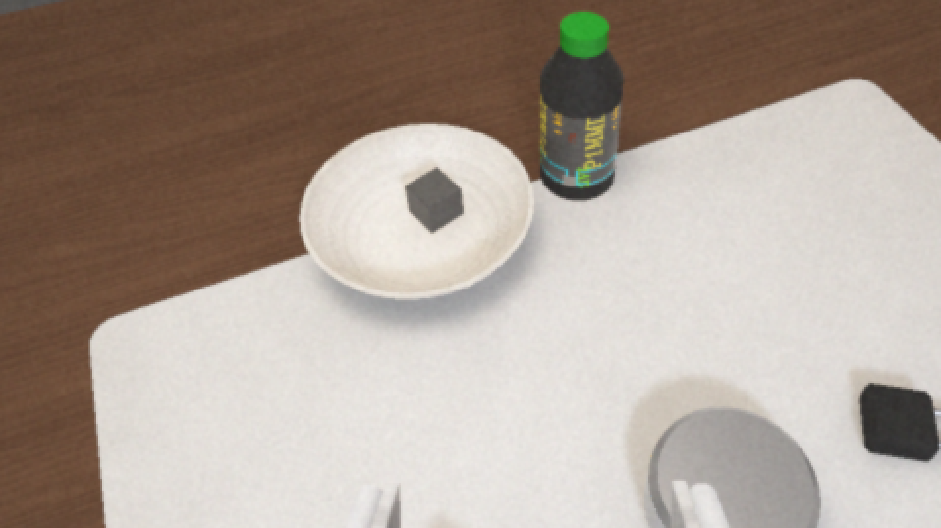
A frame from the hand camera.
- pre-approach gripper alignment for the bottle at 580,110 (centimeters; count right and down as positive): [3, -3]
- forward reach from the fingertips to the bottle at 580,110 (centimeters): 40
- fingertips to the block at 435,199 (centimeters): 42
- hand lateral shift for the charger at 904,422 (centimeters; count right as positive): 20
- the bowl at 380,220 lateral offset from jaws (centimeters; use signs: + is right): -11
- fingertip-to-can at 745,485 distance (centimeters): 30
